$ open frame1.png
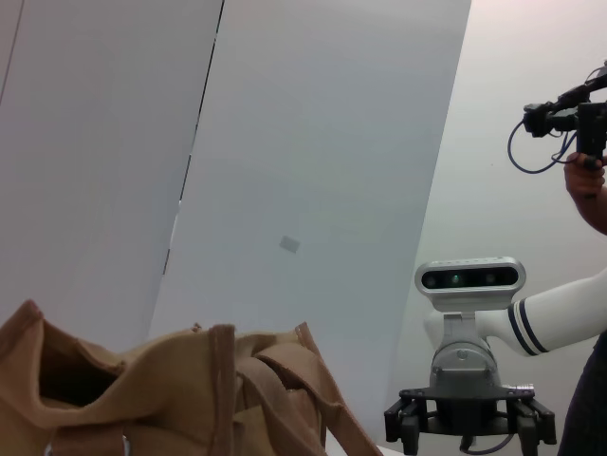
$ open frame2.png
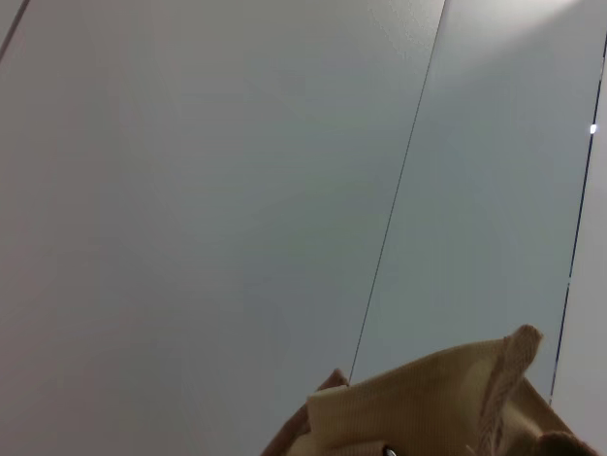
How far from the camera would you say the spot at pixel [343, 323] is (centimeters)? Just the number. 61.2
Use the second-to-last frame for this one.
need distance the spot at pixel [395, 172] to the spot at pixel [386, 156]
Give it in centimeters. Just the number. 3.0
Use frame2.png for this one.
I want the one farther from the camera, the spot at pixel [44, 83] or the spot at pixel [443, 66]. spot at pixel [443, 66]
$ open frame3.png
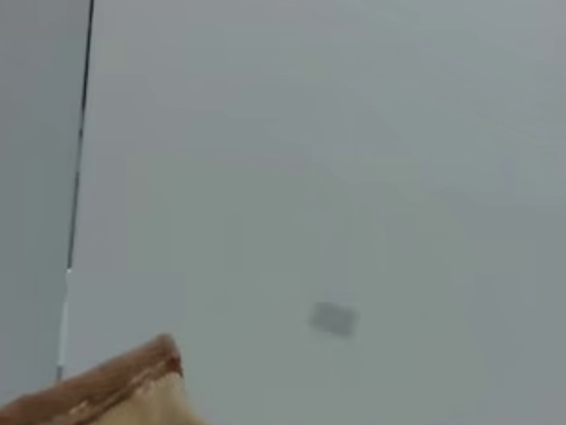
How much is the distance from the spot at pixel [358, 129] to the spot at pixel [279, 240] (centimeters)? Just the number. 9.8
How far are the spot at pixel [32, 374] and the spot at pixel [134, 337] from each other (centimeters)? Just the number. 8.1
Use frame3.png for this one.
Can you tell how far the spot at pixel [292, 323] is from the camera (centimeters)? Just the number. 80.8
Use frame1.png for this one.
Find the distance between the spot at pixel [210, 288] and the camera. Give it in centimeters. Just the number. 98.4
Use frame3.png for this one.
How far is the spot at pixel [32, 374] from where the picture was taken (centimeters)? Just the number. 81.6
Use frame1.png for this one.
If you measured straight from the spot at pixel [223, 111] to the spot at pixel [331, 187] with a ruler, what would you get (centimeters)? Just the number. 23.5
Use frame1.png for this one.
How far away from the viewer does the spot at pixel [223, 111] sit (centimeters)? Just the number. 100.5
